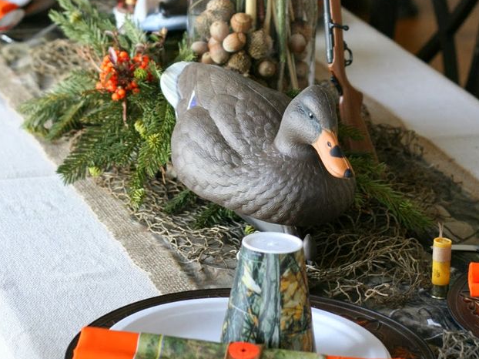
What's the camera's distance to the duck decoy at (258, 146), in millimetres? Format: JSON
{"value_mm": 1722}
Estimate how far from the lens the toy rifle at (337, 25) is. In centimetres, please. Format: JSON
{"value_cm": 196.4}
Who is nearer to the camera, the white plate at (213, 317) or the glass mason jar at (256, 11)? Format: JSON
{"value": "white plate"}
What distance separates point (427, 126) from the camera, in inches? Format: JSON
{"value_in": 83.8}
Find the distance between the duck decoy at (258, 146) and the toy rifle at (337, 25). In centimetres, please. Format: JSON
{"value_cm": 28.9}
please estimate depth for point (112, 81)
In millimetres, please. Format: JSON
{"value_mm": 1978}
